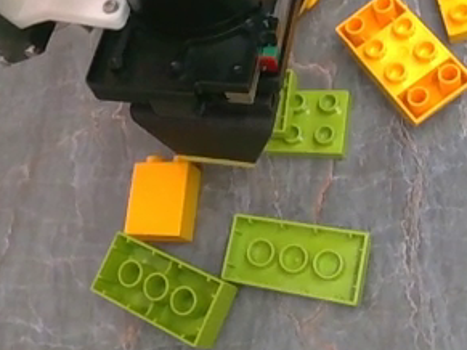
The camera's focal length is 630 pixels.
1. how long the orange plate at x=406, y=58 in real life
Tell me briefly.
Estimated 6.1 cm.
2. Tell me the distance from the viewpoint to the orange plate at x=406, y=58. Tell me briefly.
Depth: 28.5 cm.
3. I'm wondering whether the orange plate at x=406, y=58 is less wide than 6.2 cm.
yes
